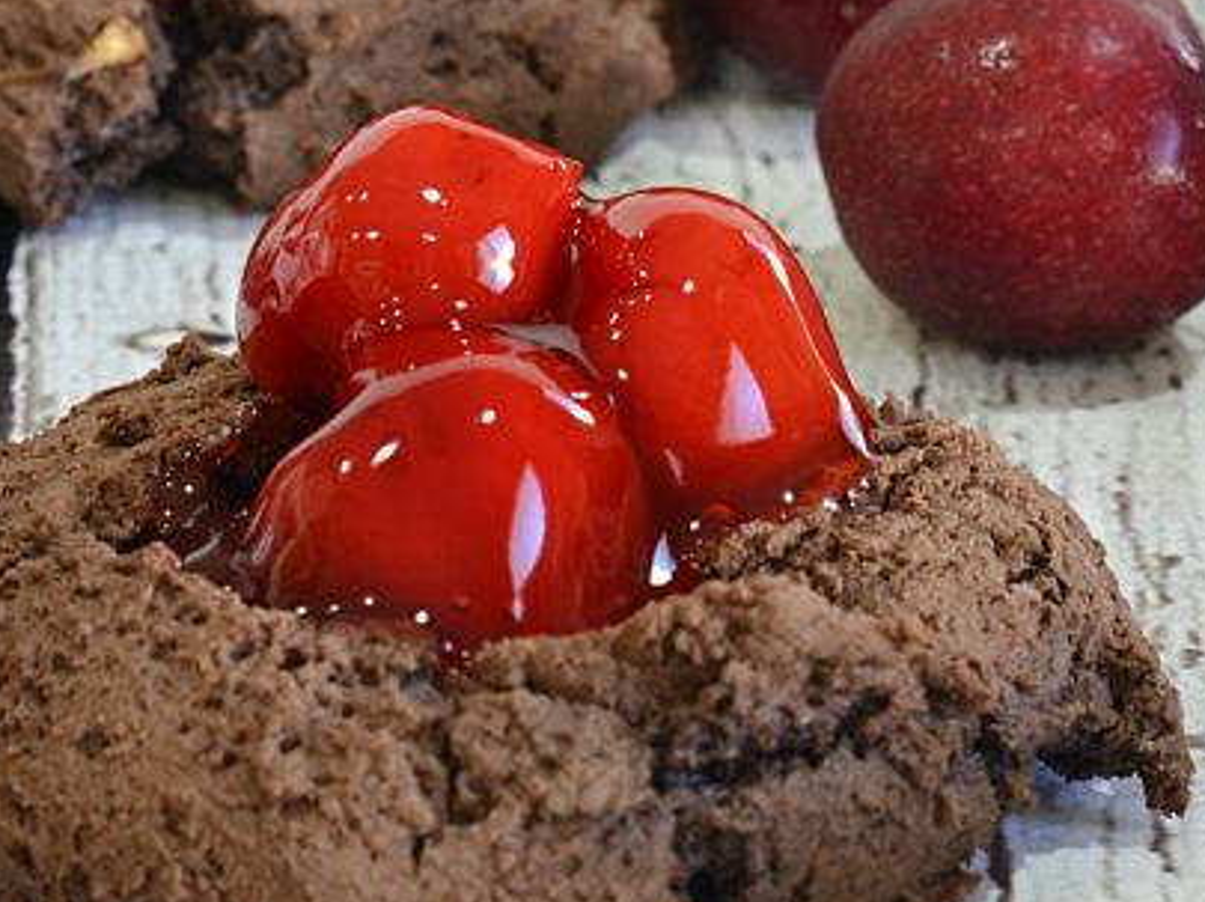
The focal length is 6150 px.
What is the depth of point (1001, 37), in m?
0.37
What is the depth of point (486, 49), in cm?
40.3
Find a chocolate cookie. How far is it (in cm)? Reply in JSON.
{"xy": [498, 754], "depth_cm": 31.1}
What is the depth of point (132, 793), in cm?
31.5
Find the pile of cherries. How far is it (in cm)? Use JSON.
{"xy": [513, 388], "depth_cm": 31.9}
